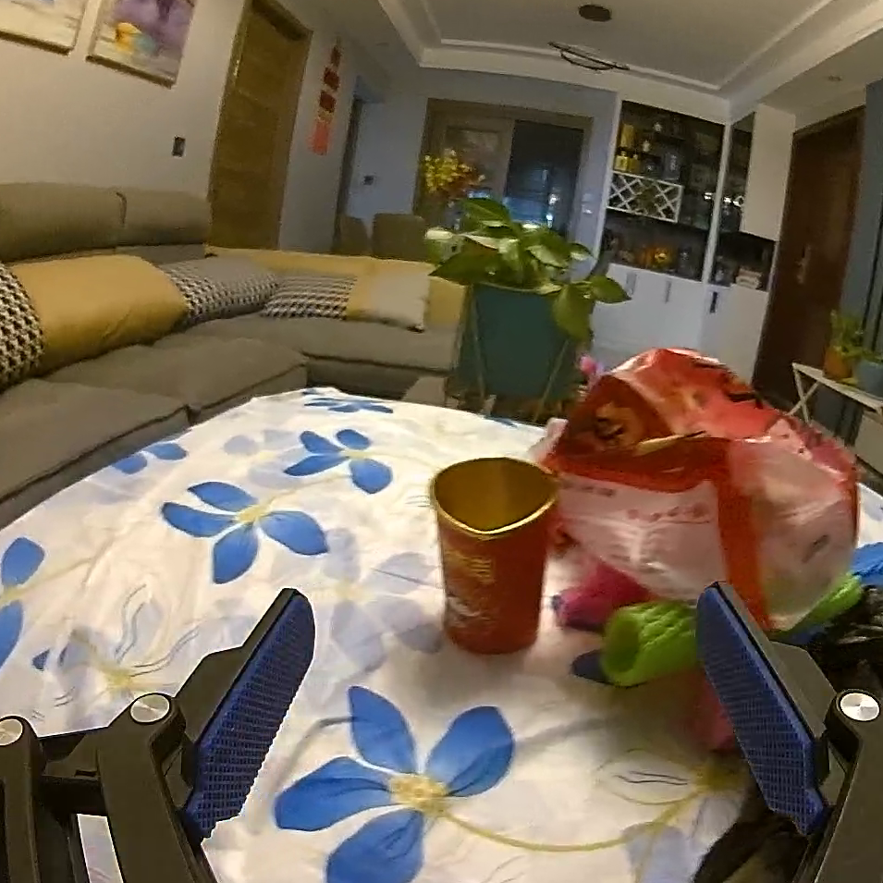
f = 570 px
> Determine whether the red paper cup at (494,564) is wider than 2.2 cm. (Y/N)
Y
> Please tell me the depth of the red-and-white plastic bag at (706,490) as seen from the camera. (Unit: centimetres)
approximately 21.6 cm
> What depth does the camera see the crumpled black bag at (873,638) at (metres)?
approximately 0.205 m
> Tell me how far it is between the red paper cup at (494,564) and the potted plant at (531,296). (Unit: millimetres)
approximately 519 mm
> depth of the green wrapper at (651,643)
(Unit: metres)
approximately 0.207 m
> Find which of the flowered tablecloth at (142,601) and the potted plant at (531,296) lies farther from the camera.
the potted plant
